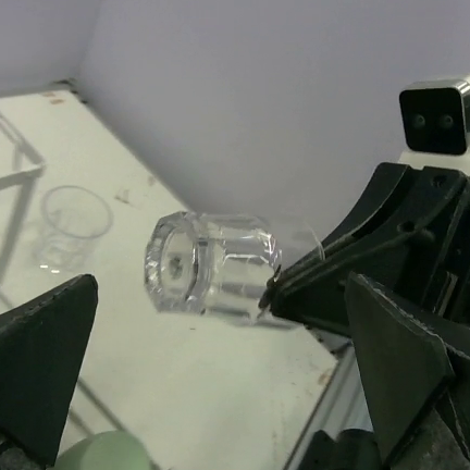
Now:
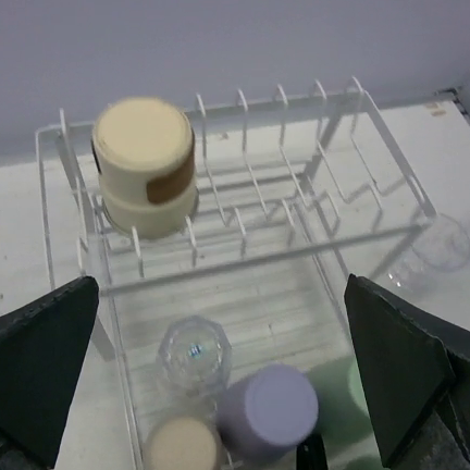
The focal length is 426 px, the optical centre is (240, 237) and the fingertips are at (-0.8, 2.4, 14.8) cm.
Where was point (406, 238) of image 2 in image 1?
[20, 196]
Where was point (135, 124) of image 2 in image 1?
out of view
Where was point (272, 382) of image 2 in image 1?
out of view
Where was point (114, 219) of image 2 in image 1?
out of view
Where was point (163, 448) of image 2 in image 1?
out of view
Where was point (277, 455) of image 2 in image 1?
out of view
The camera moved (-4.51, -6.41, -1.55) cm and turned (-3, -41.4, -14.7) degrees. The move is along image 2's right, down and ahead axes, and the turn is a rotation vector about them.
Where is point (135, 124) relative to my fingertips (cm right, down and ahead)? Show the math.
In image 1: out of view, so can't triangulate
Estimated depth ≈ 28.0 cm
Right of the camera = (x − centre x) × depth ÷ focal length = (135 − 240) × 28.0 ÷ 426 = -6.9 cm
Down from the camera = (y − centre y) × depth ÷ focal length = (124 − 237) × 28.0 ÷ 426 = -7.4 cm
Offset = (right, down, depth) − fingertips = (-6.9, -7.4, 28.0) − (-0.8, 2.4, 14.8) = (-6.1, -9.8, 13.2) cm
Is that point where the fingertips would close? no
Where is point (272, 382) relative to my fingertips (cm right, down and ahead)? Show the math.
In image 1: out of view, so can't triangulate
Estimated depth ≈ 34.1 cm
Right of the camera = (x − centre x) × depth ÷ focal length = (272 − 240) × 34.1 ÷ 426 = 2.6 cm
Down from the camera = (y − centre y) × depth ÷ focal length = (382 − 237) × 34.1 ÷ 426 = 11.6 cm
Offset = (right, down, depth) − fingertips = (2.6, 11.6, 34.1) − (-0.8, 2.4, 14.8) = (3.4, 9.2, 19.3) cm
Is that point where the fingertips would close? no
